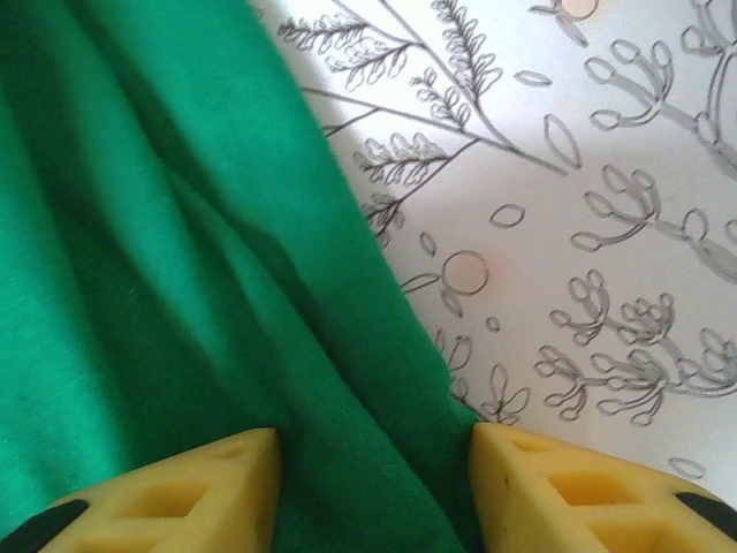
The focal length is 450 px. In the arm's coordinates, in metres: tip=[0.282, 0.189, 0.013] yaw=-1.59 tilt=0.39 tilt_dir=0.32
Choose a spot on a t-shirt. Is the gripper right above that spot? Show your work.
T-shirt: at (151, 230)
Spot straight below the gripper: (377, 447)
Offset right in the image: about -0.044 m
Offset up in the image: about 0.045 m
Image right, in the arm's axes = (cos(yaw), sin(yaw)) = (cos(-1.59), sin(-1.59)) = (-0.019, -1.000)
Image up, in the arm's axes = (-sin(yaw), cos(yaw)) = (1.000, -0.019)
Move = offset right * image right + offset up * image up = -0.044 * (-0.019, -1.000) + 0.045 * (1.000, -0.019) = (0.046, 0.043) m
Target = tip + move = (0.282, 0.189) + (0.046, 0.043) = (0.328, 0.232) m
Length of the move = sqrt(0.046^2 + 0.043^2) = 0.063 m
Lined up (within 0.02 m)? 0.063 >= 0.02, so no
